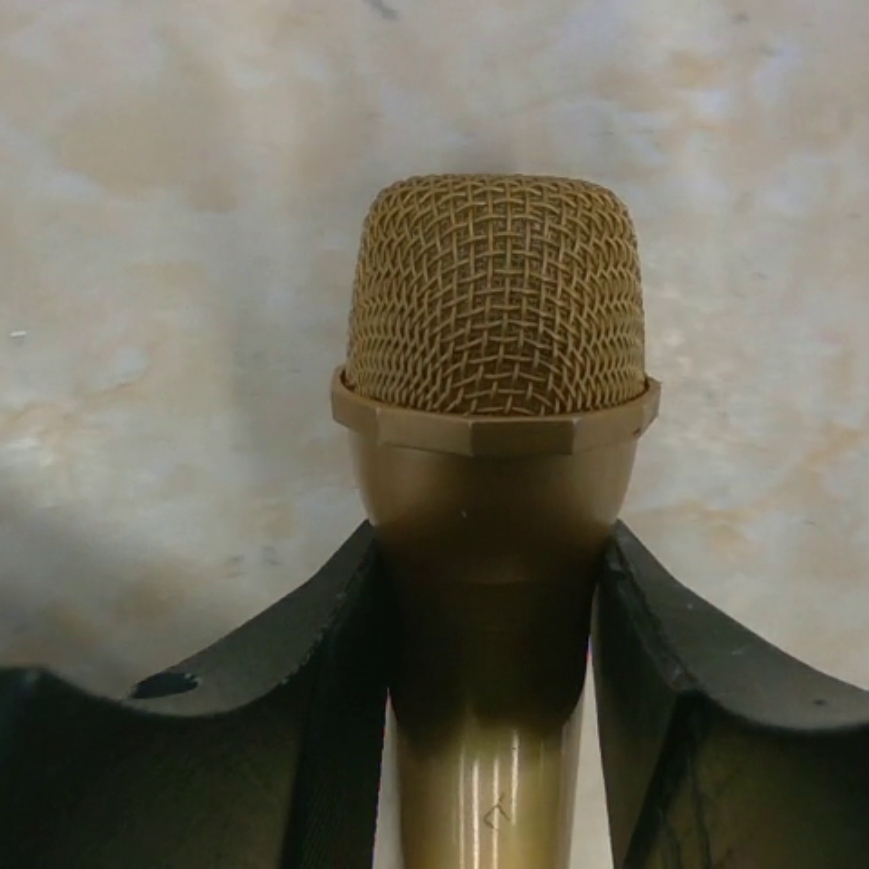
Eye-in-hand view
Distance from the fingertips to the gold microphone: 0.055 meters.
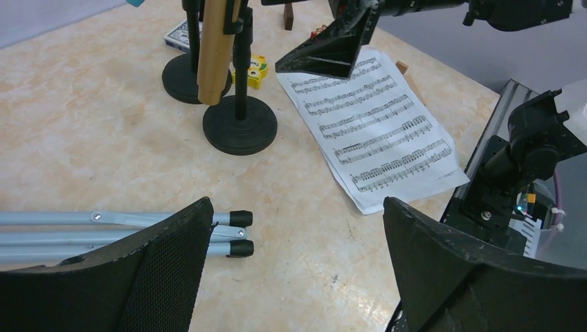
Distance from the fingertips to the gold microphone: 0.215 meters.
